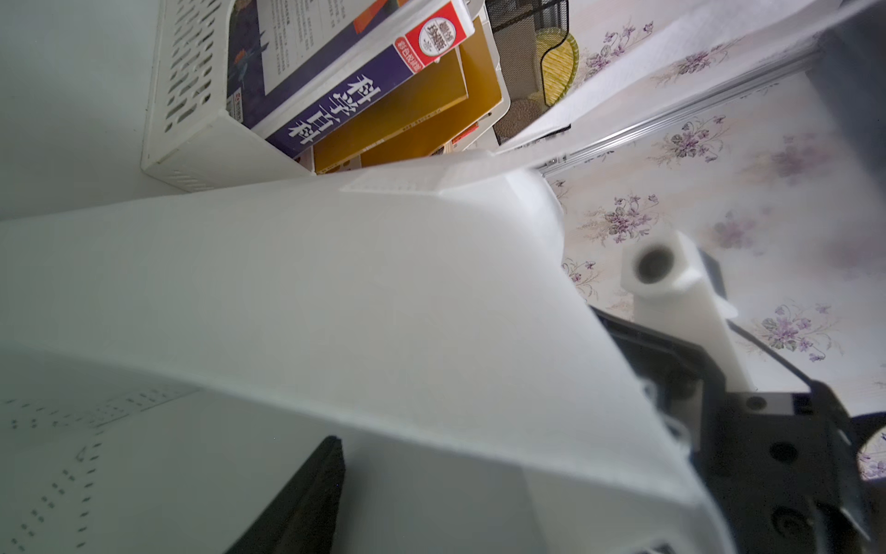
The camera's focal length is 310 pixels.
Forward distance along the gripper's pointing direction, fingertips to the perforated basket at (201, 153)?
Approx. 0.176 m.

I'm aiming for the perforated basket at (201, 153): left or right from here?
I'd say left.

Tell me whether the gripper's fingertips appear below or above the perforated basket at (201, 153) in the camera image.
The gripper's fingertips appear below the perforated basket at (201, 153) in the camera image.

